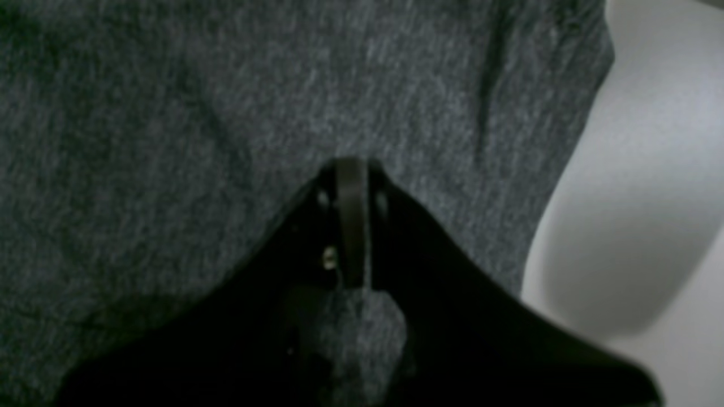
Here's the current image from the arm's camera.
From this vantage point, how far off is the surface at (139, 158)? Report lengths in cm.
roughly 12.0 cm
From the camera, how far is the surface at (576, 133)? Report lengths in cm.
roughly 13.1 cm
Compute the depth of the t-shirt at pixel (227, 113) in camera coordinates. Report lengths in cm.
roughly 12.0 cm
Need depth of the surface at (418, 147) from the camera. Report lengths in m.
roughly 0.126 m
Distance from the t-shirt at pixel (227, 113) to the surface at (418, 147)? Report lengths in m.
roughly 0.077 m
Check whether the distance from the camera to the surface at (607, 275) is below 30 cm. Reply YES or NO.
YES
